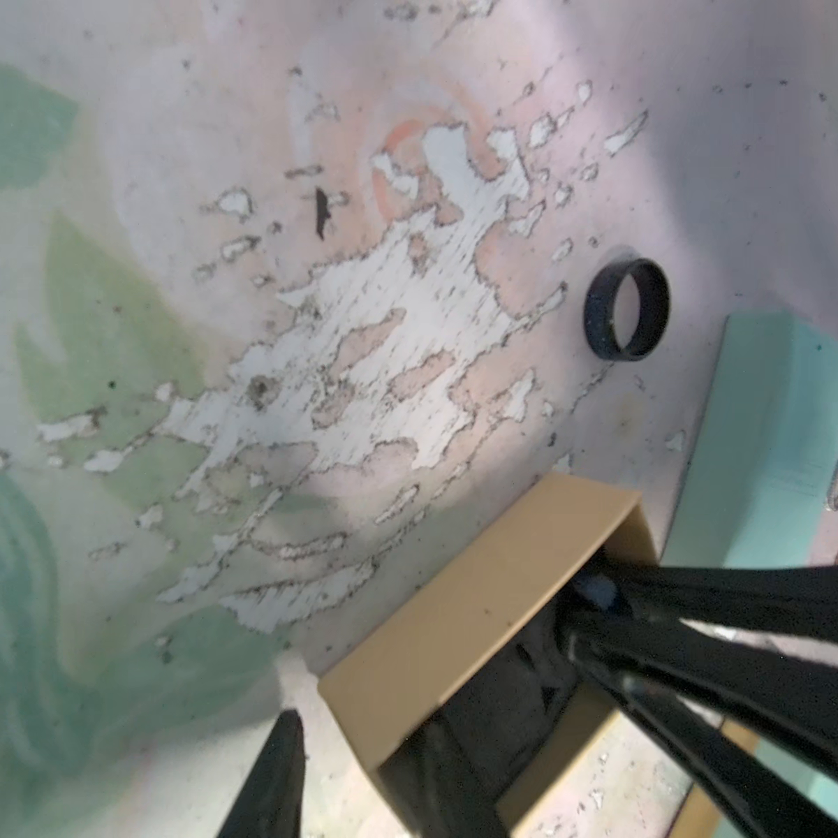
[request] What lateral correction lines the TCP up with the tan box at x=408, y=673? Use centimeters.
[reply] 1.0 centimeters to the right.
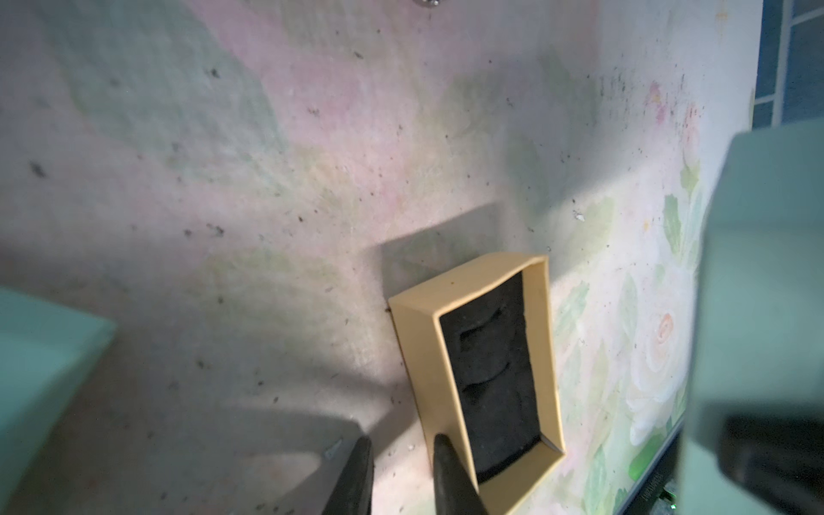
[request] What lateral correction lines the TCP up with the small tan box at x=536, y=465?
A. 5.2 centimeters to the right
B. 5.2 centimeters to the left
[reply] A. 5.2 centimeters to the right
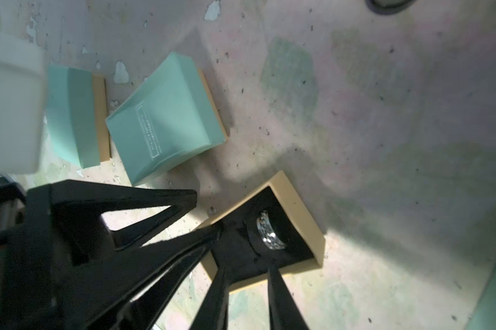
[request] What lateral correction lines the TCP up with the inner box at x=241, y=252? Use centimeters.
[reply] 0.2 centimeters to the left.
